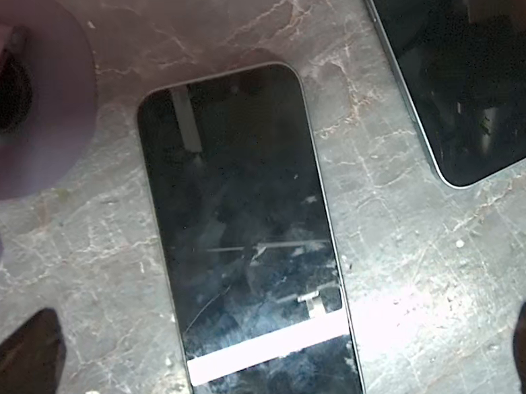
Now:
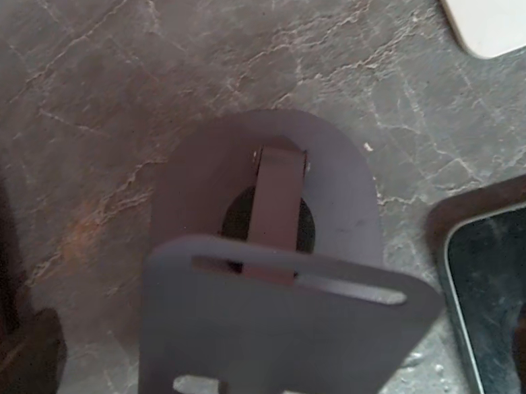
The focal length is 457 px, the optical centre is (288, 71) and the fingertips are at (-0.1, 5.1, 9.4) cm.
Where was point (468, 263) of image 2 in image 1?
[156, 123]
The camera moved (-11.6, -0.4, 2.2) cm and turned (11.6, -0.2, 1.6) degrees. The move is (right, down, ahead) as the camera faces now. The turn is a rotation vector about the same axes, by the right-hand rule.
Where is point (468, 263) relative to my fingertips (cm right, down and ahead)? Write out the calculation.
Same point in image 1: (156, 123)
Lens distortion: small
With the camera's turn undone = (156, 123) rotated by (-11.6, 0.2, -1.6) degrees = (155, 224)
Shift in x = 155 - 468 = -313 px
Pixels from centre = 155 - 288 = -133 px
Depth = (focal length · move right - pixels from centre · move ahead) / shift = (457 · (-11.6) - (-133) · 2.2) / (-313) = (-5301.2 - (-292.6)) / (-313) = -5008.6 / (-313) = 16.0 cm
Right of the camera ≈ 6.3 cm
Down from the camera ≈ 6.3 cm
From the fingertips = (right, down, depth) - fingertips = (6.3, 6.3, 16.0) - (-0.1, 5.1, 9.4) = (6.4, 1.2, 6.6) cm
Is that point where the fingertips would close? no
